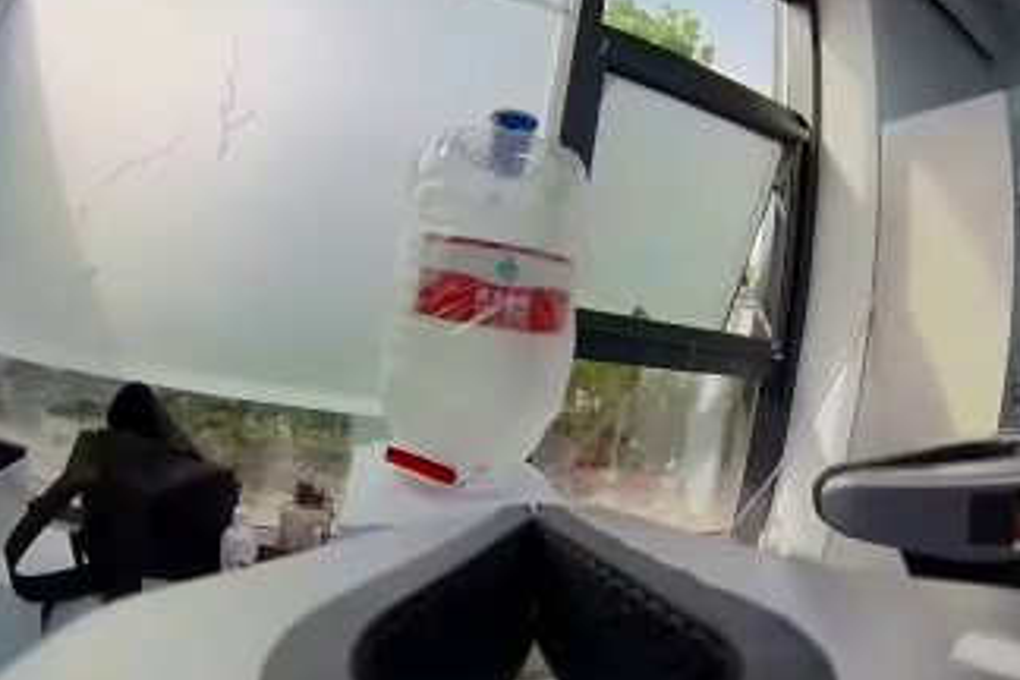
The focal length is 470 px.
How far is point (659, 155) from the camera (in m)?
1.425
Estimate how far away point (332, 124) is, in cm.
111.1
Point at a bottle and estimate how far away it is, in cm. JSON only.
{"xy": [476, 363], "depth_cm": 55.1}
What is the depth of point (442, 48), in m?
1.206
